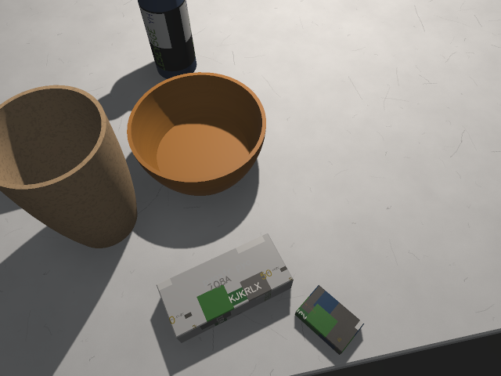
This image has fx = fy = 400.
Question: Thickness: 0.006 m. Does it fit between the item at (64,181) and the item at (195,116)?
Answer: Yes.

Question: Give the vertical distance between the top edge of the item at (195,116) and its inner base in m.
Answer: 0.052 m.

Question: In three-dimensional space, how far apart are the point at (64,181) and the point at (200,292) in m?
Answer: 0.146 m.

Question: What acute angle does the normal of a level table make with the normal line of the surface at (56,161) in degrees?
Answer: 84 degrees.

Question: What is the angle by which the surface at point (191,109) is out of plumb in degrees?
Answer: 23 degrees.

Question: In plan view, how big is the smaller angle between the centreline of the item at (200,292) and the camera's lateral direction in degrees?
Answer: 26 degrees.

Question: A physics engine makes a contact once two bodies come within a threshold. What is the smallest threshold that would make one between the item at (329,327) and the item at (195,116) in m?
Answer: 0.126 m.

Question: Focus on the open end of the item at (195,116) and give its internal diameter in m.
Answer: 0.132 m.

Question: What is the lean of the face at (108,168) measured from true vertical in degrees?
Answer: 1 degree.

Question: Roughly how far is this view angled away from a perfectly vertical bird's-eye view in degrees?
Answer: 30 degrees.

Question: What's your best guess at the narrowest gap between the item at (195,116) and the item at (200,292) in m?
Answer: 0.061 m.

